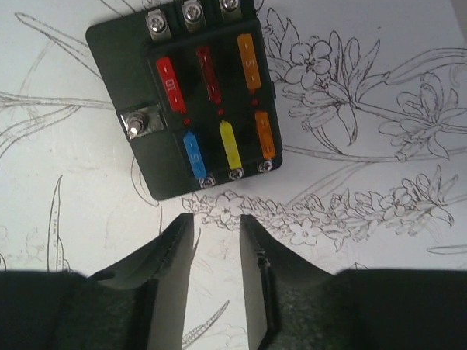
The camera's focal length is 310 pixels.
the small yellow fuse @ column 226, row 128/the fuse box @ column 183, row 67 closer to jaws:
small yellow fuse
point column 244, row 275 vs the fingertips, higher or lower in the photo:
lower
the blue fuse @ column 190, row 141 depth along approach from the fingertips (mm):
8
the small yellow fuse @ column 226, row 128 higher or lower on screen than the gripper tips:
higher
